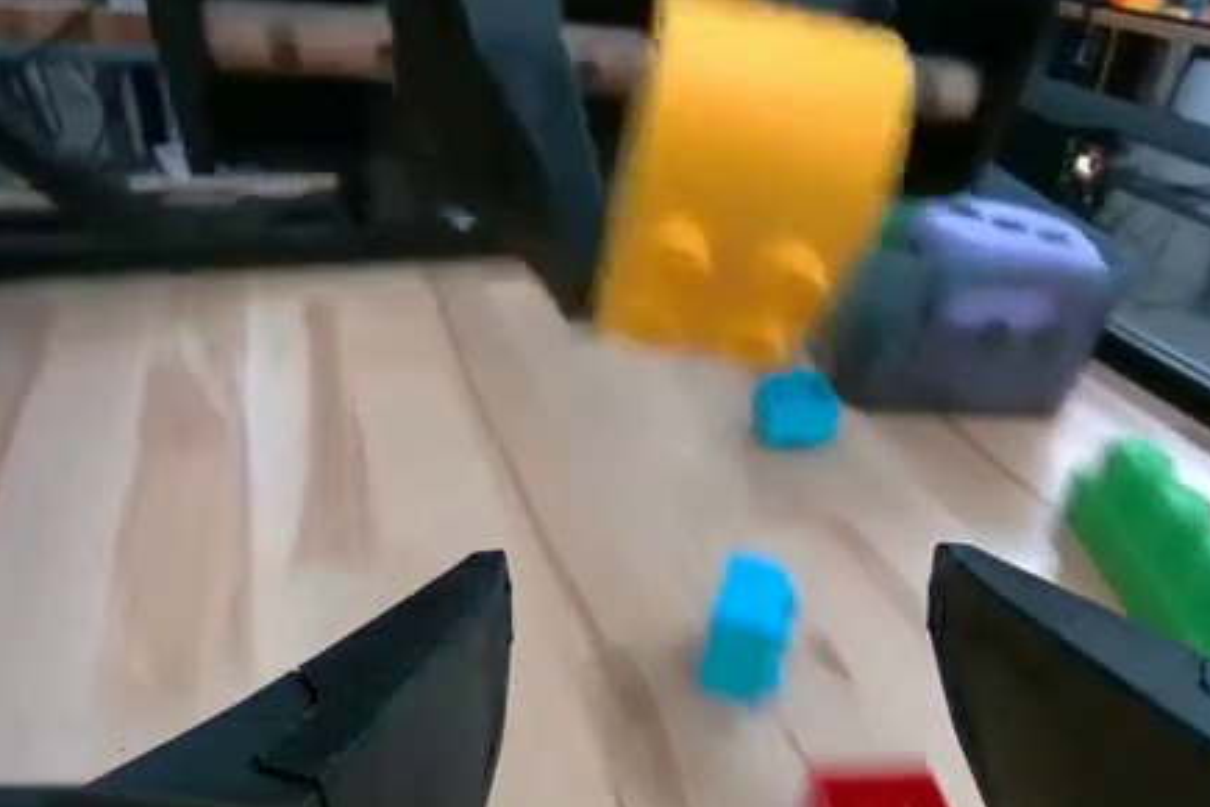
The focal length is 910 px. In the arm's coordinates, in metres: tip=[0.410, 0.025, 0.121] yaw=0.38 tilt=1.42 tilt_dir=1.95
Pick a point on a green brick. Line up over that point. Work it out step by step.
Green brick: pixel (1189, 577)
Where the gripper would land: below the picture
Offset right in the picture ≈ 0.174 m
Offset up in the picture ≈ 0.156 m
Picture right, in the arm's axes = (cos(yaw), sin(yaw)) = (cos(0.38), sin(0.38)) = (0.929, 0.371)
Picture up, in the arm's axes = (-sin(yaw), cos(yaw)) = (-0.371, 0.929)
Move = offset right · picture right + offset up · picture up = 0.174 · (0.929, 0.371) + 0.156 · (-0.371, 0.929) = (0.104, 0.209) m
Target = tip + move = (0.410, 0.025) + (0.104, 0.209) = (0.514, 0.234) m
Length of the move = √(0.104² + 0.209²) = 0.233 m
Lined up to begin with (within 0.02 m)? 0.233 ≥ 0.02, so no
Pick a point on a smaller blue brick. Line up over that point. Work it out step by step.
Smaller blue brick: pixel (791, 399)
Where the gripper would land: below the picture
Offset right in the picture ≈ 0.054 m
Offset up in the picture ≈ 0.276 m
Picture right, in the arm's axes = (cos(yaw), sin(yaw)) = (cos(0.38), sin(0.38)) = (0.929, 0.371)
Picture up, in the arm's axes = (-sin(yaw), cos(yaw)) = (-0.371, 0.929)
Move = offset right · picture right + offset up · picture up = 0.054 · (0.929, 0.371) + 0.276 · (-0.371, 0.929) = (-0.052, 0.276) m
Target = tip + move = (0.410, 0.025) + (-0.052, 0.276) = (0.358, 0.301) m
Length of the move = √((-0.052)² + 0.276²) = 0.281 m
Lined up to begin with (within 0.02 m)? 0.281 ≥ 0.02, so no
